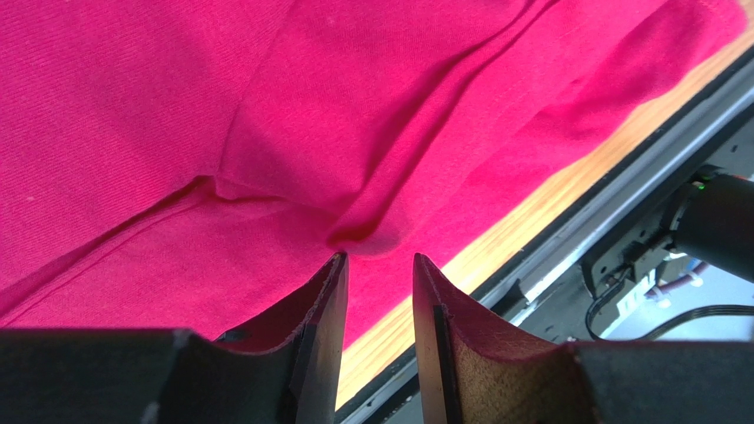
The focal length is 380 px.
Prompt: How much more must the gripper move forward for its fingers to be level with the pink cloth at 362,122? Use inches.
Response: 1 in

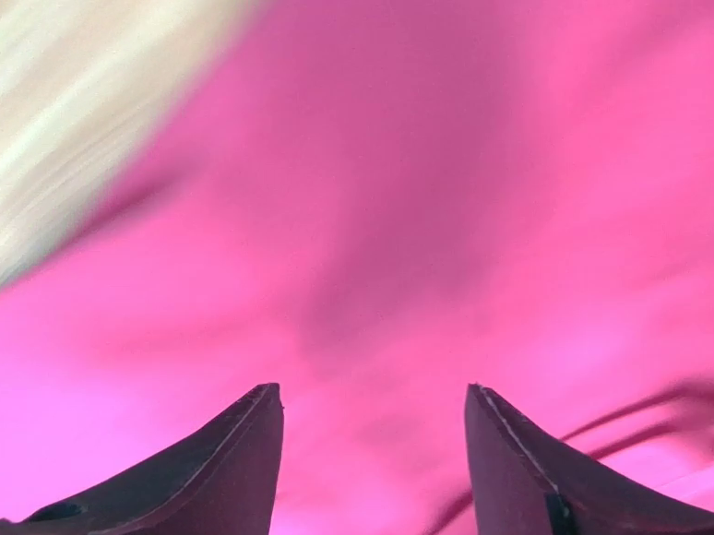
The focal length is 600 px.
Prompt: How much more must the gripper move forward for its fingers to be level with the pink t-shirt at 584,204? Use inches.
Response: 2 in

